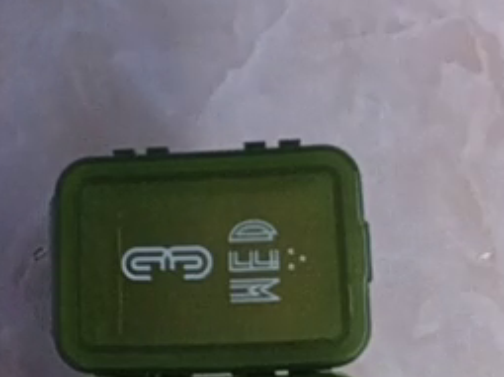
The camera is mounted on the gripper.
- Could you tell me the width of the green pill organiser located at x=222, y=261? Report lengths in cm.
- 2.8 cm
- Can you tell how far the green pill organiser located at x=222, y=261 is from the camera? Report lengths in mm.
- 84 mm
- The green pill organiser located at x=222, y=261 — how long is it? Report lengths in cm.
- 4.0 cm
